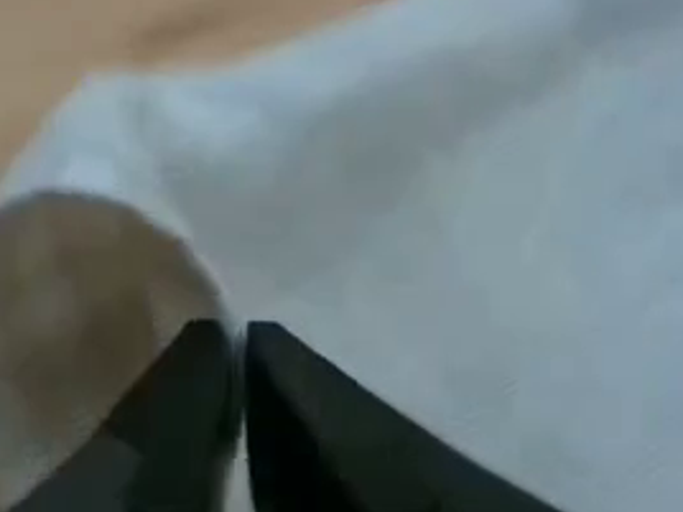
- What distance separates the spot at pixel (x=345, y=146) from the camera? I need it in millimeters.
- 160 mm.
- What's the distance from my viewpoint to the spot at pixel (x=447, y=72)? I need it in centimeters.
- 17.5 cm.
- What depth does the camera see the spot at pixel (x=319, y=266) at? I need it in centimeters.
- 15.5 cm.
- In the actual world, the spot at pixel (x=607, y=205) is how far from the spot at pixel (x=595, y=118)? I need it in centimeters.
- 2.0 cm.
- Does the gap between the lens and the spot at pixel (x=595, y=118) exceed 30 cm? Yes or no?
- No.
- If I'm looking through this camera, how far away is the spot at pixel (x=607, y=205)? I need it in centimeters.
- 18.7 cm.
